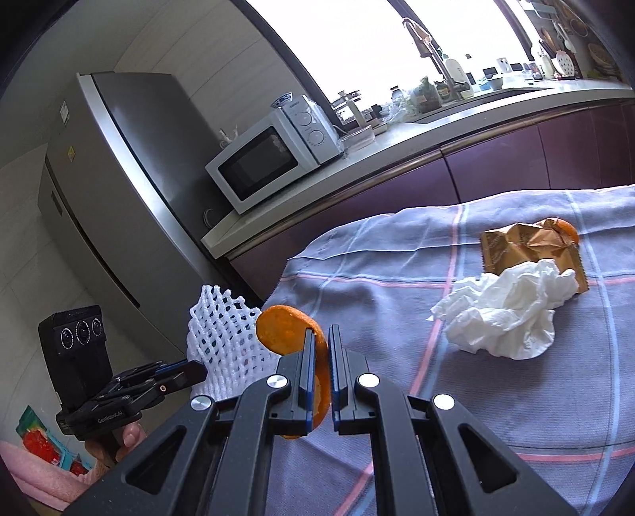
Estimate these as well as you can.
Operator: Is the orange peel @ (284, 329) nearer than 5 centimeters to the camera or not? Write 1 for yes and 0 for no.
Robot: 0
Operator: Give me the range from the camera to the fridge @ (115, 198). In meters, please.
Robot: 0.571 meters.
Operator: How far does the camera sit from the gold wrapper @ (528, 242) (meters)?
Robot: 0.166 meters.
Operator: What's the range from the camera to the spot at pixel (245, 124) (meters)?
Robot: 0.958 meters.
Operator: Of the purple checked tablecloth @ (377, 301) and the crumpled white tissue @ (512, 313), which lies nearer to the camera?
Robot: The crumpled white tissue.
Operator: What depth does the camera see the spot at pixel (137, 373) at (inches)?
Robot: 7.1 inches.
